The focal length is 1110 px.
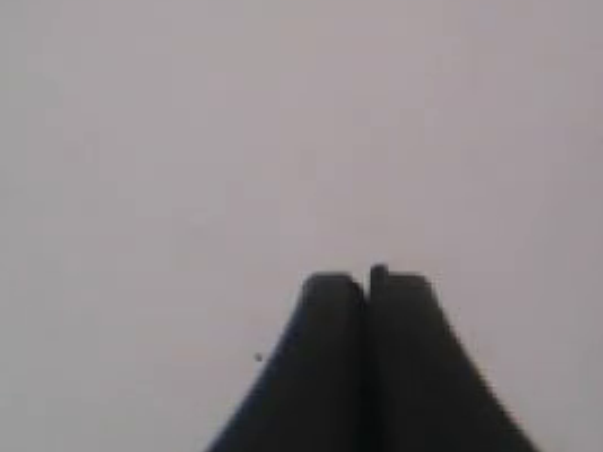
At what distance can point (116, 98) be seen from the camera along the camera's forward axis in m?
0.39

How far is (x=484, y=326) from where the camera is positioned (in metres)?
0.30

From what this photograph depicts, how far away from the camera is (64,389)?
304 mm

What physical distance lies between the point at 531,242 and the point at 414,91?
0.08 m

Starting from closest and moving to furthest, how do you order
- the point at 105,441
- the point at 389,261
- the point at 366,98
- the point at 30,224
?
1. the point at 105,441
2. the point at 389,261
3. the point at 30,224
4. the point at 366,98

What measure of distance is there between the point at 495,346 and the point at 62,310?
121 mm

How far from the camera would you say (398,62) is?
38.6 cm

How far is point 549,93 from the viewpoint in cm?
36.6

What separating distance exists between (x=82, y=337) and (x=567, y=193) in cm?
14.6

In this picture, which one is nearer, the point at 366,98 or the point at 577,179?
the point at 577,179

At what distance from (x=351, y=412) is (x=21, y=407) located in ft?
0.74

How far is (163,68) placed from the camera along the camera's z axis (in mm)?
395

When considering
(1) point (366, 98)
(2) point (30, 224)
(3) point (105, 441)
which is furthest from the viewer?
(1) point (366, 98)

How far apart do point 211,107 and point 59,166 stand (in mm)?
53

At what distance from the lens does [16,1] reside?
436 millimetres

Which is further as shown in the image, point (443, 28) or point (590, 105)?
point (443, 28)

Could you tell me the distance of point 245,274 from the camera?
0.33m

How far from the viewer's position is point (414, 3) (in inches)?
16.14

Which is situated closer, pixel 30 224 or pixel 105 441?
pixel 105 441

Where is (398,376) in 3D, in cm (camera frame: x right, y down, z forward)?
(0.8, 1.2, 9.5)

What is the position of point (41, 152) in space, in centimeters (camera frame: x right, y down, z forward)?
(-8.5, -2.4, 37.1)

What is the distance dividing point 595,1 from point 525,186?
10.2 cm

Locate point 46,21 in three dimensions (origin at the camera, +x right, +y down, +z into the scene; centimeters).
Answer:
(-9.8, -7.8, 42.4)
